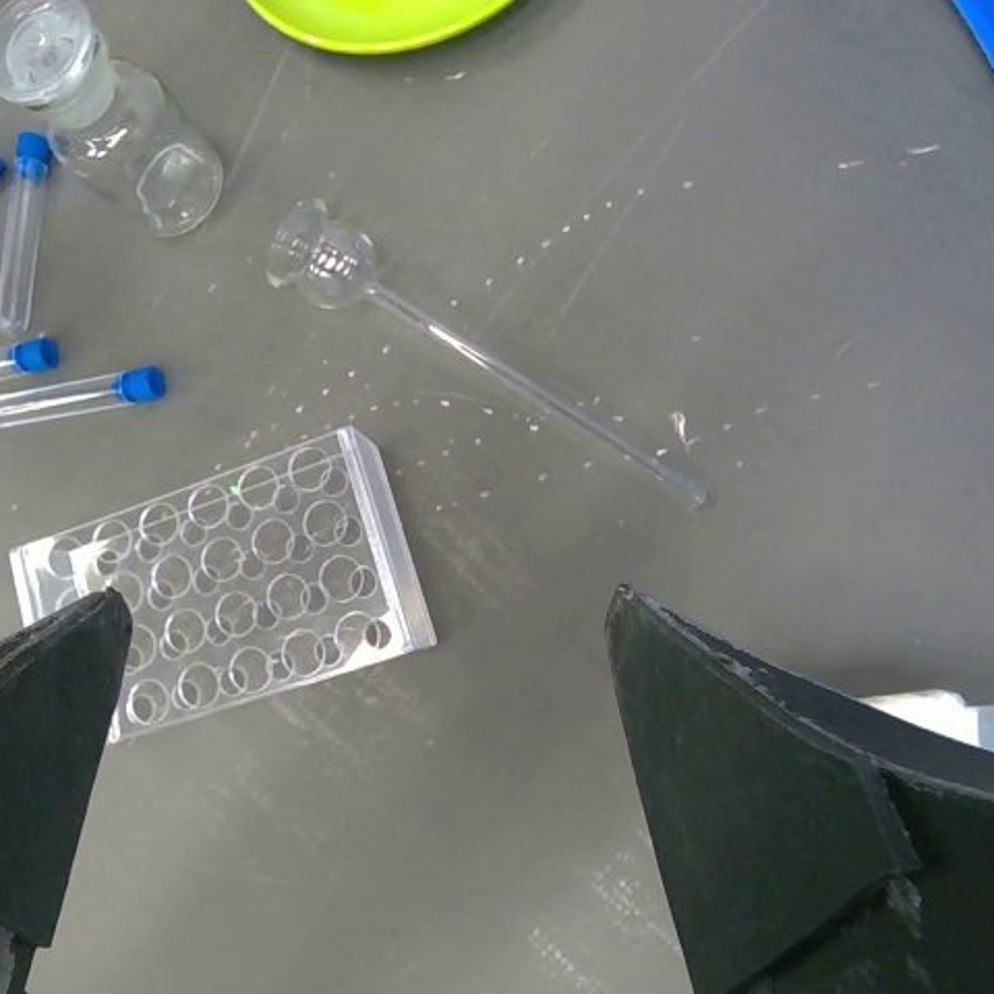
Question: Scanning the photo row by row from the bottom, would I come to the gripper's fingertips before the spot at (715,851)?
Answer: no

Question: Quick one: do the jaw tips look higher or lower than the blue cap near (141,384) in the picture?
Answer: lower

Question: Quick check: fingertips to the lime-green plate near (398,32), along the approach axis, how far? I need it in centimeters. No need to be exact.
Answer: 25 cm

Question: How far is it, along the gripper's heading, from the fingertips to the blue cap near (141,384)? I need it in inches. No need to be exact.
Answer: 6 in

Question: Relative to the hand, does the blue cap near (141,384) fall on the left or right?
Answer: left

